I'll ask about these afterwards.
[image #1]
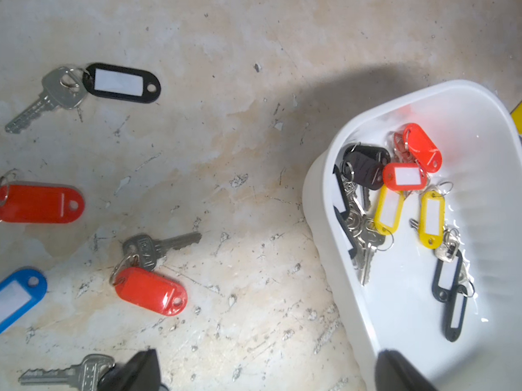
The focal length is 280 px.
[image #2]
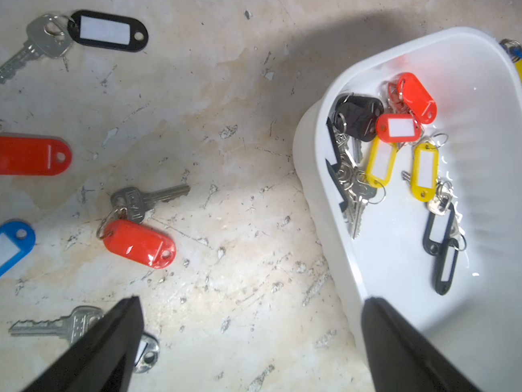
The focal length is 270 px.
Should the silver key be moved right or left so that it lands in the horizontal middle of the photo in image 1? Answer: right
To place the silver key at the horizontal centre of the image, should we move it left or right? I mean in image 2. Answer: right
